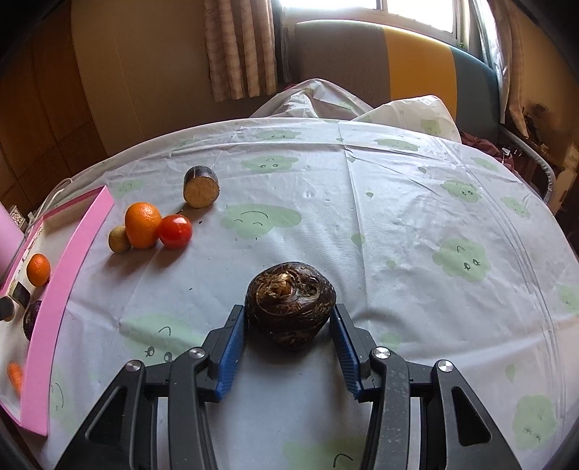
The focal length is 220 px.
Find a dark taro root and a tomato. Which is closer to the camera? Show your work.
Dark taro root: at (290, 304), depth ≈ 10.4 cm
Tomato: at (174, 231), depth ≈ 15.7 cm
Comparison: 10.4 < 15.7
Answer: dark taro root
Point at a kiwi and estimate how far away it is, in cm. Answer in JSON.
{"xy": [118, 239], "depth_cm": 15.9}
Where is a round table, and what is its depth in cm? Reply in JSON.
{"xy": [398, 203], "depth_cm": 18.6}
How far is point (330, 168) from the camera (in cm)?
23.0
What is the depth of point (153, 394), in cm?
6.0
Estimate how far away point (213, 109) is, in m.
0.989
